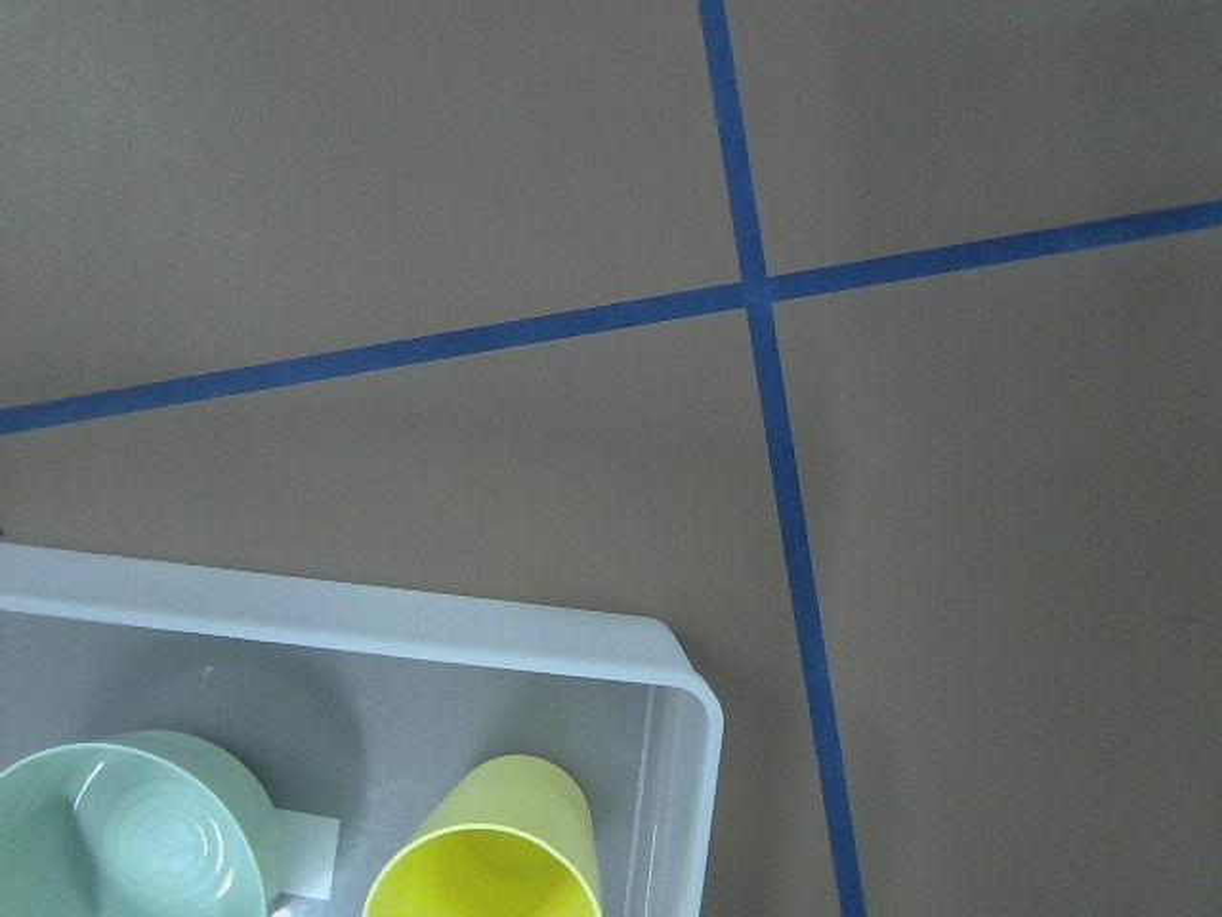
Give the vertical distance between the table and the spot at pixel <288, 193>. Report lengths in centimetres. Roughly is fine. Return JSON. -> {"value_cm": 0}
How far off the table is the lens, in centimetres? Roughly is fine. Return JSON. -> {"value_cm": 35}
